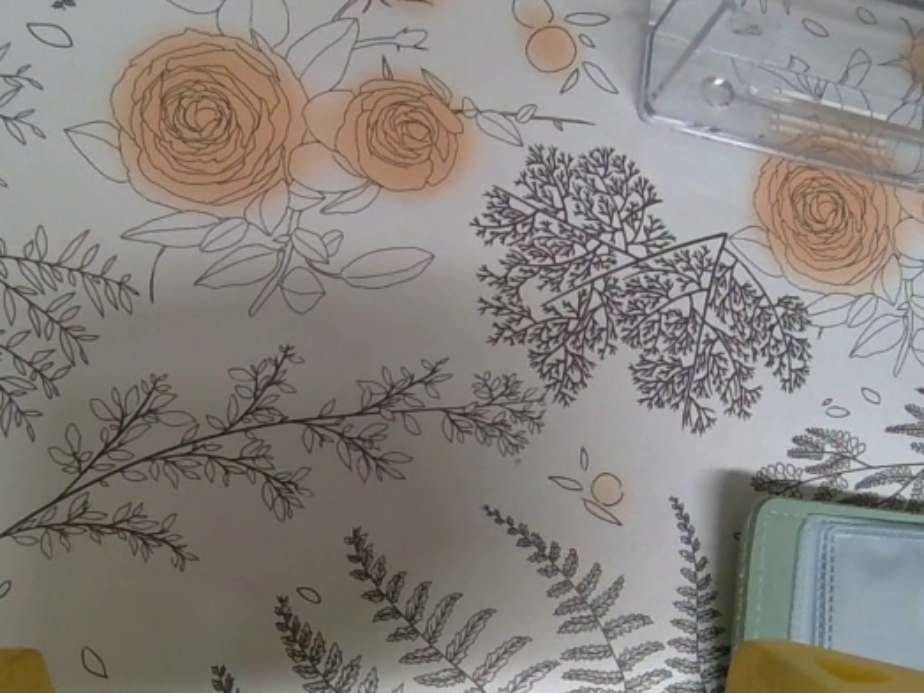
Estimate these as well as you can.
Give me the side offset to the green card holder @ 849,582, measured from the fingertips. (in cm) Right 9.8 centimeters.
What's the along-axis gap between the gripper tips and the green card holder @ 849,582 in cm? Roughly 4.6 centimeters.
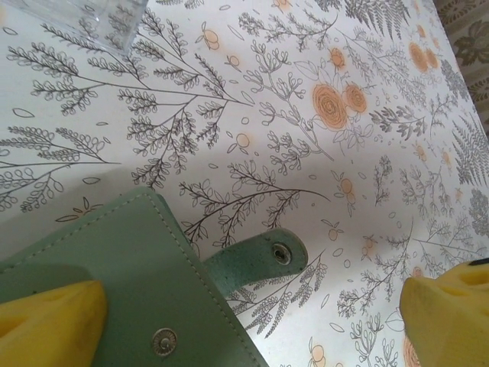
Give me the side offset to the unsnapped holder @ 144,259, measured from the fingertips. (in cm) Left 3.8 centimeters.
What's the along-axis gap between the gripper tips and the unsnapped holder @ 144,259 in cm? Roughly 1.3 centimeters.
